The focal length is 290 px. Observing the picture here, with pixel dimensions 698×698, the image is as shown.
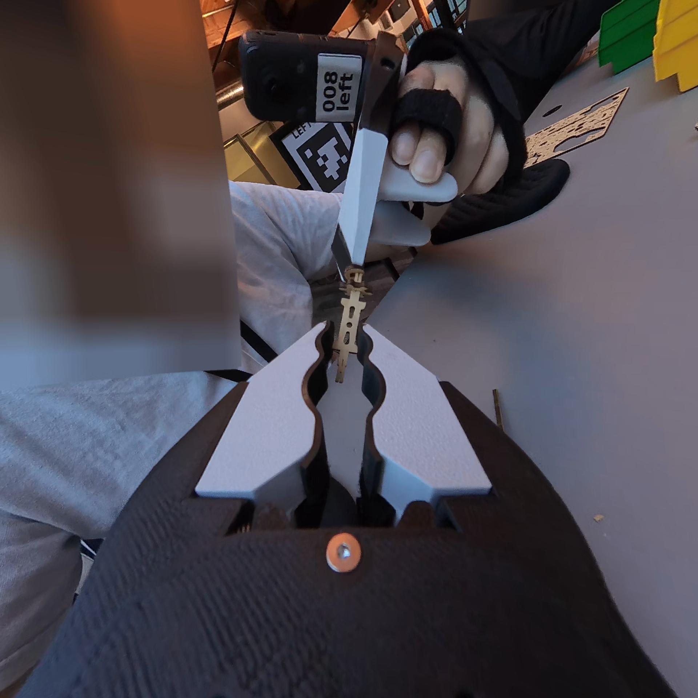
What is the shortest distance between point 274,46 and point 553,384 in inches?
10.90

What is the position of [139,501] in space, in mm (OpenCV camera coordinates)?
(-44, 32, 62)

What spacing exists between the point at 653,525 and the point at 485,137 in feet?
0.690

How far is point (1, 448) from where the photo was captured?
22.2 centimetres

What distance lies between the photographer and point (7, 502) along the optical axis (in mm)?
214

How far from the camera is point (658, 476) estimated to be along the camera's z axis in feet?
0.433

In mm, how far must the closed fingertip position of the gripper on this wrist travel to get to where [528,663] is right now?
129

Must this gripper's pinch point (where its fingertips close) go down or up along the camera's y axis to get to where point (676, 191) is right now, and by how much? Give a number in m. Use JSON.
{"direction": "up", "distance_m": 0.119}

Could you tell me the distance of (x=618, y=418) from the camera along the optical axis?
0.514 feet

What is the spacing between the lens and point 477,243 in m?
0.391

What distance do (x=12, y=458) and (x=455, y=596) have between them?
0.329m

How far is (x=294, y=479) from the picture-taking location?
68mm

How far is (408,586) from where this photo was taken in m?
0.046

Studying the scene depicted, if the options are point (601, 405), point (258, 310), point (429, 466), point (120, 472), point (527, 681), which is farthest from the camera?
point (258, 310)

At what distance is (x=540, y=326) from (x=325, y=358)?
0.195m

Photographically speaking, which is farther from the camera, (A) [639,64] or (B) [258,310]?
(A) [639,64]

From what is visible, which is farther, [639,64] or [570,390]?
[639,64]

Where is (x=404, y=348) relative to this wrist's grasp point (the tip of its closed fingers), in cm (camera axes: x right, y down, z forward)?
(6.2, 1.3, 16.8)

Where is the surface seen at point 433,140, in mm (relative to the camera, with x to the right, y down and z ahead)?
(42, -105, 148)

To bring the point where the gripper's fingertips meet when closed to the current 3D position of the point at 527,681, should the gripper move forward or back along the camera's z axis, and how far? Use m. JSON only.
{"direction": "back", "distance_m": 0.115}

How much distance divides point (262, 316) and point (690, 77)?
0.567 metres

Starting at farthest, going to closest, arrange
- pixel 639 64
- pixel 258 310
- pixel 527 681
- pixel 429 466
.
pixel 639 64
pixel 258 310
pixel 429 466
pixel 527 681

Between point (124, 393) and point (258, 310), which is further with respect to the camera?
point (258, 310)

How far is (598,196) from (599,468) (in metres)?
0.304

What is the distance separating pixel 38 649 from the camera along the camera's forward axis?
0.659ft

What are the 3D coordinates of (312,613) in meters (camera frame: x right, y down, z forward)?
(-0.005, 0.039, 0.043)

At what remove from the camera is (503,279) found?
30.4cm
